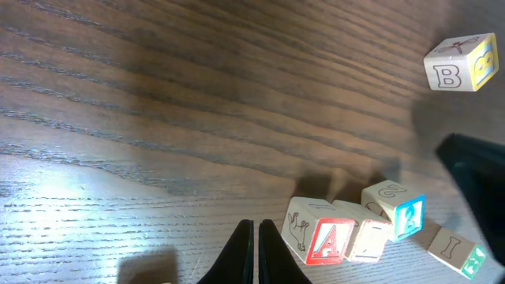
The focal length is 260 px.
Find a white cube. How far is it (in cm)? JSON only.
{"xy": [456, 252], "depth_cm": 23.5}
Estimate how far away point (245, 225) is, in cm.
8.6
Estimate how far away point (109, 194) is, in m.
0.12
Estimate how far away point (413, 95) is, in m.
0.20
